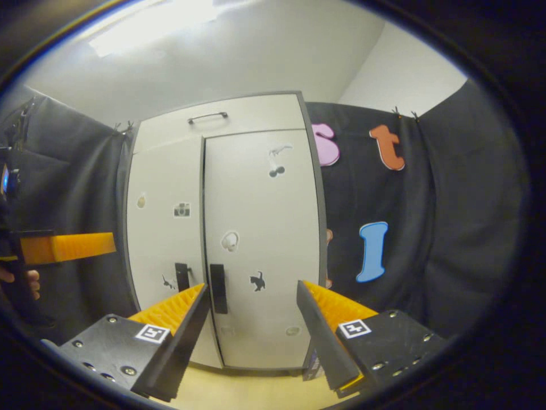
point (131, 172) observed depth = 15.5 in.
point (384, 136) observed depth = 33.2 in.
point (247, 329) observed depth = 14.0 in.
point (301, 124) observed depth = 17.1 in.
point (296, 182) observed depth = 16.0 in.
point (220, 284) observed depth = 14.3 in.
